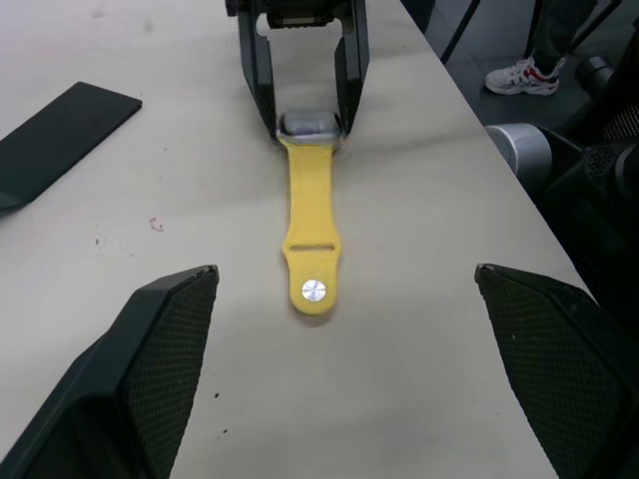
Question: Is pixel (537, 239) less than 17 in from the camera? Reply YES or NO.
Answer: YES.

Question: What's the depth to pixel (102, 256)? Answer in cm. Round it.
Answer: 20 cm.

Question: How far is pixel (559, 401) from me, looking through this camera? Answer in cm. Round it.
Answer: 7 cm.

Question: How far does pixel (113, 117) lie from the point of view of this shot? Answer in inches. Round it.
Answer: 10 in.

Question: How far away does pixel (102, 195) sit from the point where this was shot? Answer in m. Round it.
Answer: 0.22 m.

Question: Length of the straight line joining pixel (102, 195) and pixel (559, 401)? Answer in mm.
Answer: 233 mm.

